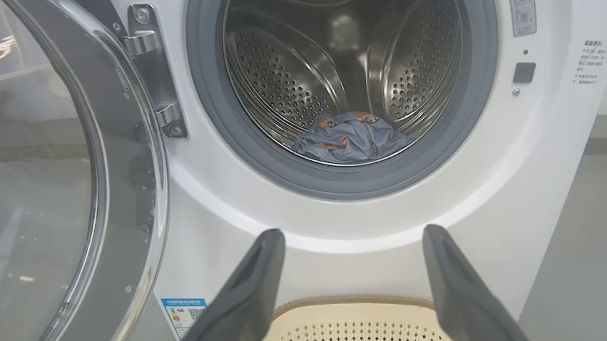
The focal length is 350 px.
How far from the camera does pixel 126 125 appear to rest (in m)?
0.277

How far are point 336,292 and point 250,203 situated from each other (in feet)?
0.625

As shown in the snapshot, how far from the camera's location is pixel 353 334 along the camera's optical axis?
544 mm

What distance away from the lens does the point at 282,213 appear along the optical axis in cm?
49.1

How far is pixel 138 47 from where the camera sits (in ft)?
1.207

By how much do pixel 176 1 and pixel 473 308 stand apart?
394 millimetres

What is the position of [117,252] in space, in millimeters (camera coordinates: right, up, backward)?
(-146, -65, -303)

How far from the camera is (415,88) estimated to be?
2.448ft

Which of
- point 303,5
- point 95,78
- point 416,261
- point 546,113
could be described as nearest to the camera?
point 95,78

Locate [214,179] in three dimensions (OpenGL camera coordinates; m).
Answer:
(-0.111, -0.011, -0.471)

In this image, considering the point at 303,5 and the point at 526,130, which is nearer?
the point at 526,130

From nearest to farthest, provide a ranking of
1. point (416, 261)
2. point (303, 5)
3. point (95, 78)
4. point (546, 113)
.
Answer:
point (95, 78), point (546, 113), point (416, 261), point (303, 5)

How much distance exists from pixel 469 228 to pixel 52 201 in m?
0.451

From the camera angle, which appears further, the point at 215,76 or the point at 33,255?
the point at 215,76

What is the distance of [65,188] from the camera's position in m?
0.312

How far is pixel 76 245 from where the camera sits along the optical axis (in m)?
0.321

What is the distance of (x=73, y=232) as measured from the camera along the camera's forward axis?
319 millimetres

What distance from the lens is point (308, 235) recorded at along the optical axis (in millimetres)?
502

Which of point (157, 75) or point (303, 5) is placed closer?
point (157, 75)

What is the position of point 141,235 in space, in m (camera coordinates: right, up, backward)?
(-0.123, -0.050, -0.292)

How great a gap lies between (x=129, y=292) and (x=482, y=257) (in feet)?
1.428

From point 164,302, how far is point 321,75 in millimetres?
512

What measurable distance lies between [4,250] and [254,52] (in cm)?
57.9
